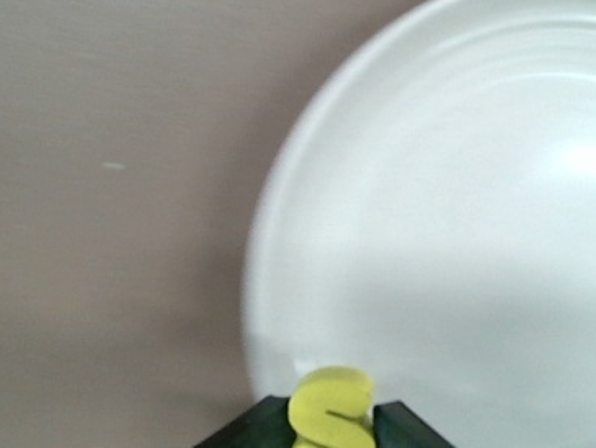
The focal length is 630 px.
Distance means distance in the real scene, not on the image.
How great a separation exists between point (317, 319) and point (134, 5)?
111 millimetres

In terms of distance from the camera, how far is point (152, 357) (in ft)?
0.694

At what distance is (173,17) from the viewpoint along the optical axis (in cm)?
19.6

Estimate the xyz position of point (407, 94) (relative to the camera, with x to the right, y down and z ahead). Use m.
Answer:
(0.033, -0.039, 0.188)

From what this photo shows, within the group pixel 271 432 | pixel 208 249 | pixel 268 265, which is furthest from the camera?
pixel 208 249

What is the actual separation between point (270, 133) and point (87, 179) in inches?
2.27

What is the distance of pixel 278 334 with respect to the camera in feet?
0.633

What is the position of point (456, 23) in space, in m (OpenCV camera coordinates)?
(0.046, -0.058, 0.178)

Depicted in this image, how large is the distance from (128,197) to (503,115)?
0.121 m

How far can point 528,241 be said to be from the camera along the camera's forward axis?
201 mm

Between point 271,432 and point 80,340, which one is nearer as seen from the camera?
point 271,432

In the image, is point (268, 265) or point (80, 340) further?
point (80, 340)

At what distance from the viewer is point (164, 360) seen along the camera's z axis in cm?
21.2

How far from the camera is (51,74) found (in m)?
0.199

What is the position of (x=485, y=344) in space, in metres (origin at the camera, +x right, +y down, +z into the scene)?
(0.062, 0.040, 0.206)

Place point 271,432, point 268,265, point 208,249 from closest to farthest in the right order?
1. point 271,432
2. point 268,265
3. point 208,249

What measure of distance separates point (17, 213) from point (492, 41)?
155 millimetres

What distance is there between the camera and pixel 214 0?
0.195 metres

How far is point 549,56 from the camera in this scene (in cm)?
18.8

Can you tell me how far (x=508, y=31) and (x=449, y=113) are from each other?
0.031 m

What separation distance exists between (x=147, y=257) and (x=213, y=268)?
0.80 inches

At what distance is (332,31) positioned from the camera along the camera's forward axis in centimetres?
19.6

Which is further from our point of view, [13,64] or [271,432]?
[13,64]
